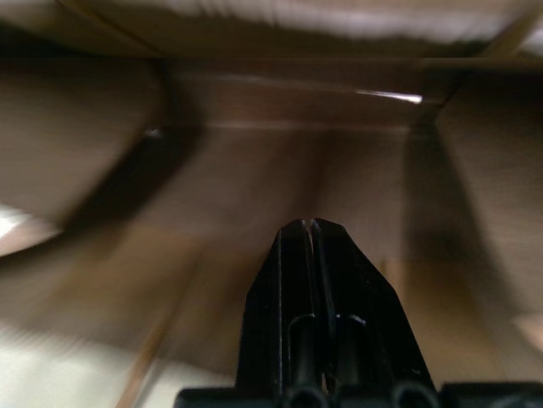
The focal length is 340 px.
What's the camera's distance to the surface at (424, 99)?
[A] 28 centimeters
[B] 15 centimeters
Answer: [B]
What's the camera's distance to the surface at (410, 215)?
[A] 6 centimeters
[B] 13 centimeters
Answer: [B]
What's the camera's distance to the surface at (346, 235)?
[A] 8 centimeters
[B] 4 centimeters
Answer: [A]
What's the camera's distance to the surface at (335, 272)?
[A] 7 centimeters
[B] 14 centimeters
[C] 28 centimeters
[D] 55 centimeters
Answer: [A]
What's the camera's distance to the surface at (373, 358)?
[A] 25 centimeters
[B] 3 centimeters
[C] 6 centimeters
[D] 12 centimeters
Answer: [C]
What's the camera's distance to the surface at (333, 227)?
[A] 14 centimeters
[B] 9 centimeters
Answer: [B]
